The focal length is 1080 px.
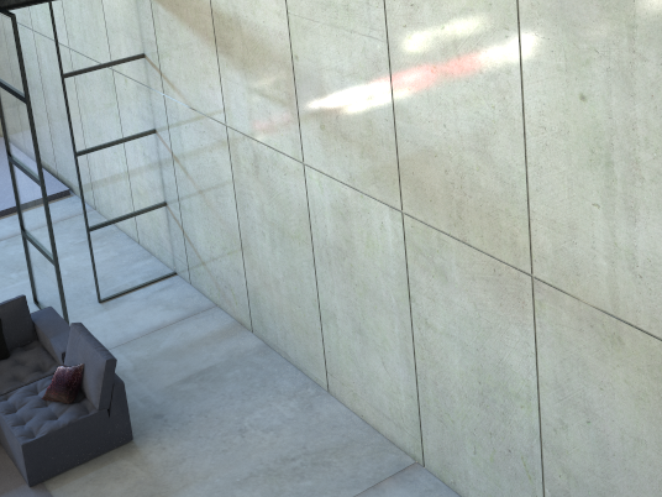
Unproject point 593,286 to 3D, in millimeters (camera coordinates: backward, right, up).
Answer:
(-6870, 1619, -223)

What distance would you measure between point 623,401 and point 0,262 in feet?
29.1

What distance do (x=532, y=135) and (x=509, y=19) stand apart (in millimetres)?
752

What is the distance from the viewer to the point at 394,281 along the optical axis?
29.0 feet

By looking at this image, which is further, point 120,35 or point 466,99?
point 120,35

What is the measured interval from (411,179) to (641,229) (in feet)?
7.23

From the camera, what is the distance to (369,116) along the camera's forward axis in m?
8.35

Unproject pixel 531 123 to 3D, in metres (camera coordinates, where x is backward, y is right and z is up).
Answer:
(-6.81, 1.26, 0.78)

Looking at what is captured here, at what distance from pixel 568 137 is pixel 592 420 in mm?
1922

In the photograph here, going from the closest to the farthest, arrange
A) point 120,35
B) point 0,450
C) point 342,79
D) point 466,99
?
1. point 466,99
2. point 342,79
3. point 0,450
4. point 120,35

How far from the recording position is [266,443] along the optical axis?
32.6 ft

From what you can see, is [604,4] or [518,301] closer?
[604,4]

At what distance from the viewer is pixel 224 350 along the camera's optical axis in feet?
37.2

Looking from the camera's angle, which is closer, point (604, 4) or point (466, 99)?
point (604, 4)

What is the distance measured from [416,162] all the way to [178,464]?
11.7ft

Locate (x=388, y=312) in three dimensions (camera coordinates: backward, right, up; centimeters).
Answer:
(-909, 47, -50)

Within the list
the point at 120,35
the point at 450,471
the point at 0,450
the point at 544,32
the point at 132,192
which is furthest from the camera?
the point at 132,192

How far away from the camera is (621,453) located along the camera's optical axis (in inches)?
284

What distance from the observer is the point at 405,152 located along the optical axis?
26.6ft

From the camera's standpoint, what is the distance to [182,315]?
39.5 ft

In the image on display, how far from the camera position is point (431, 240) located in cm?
821

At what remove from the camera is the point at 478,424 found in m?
8.51

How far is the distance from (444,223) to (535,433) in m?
1.55
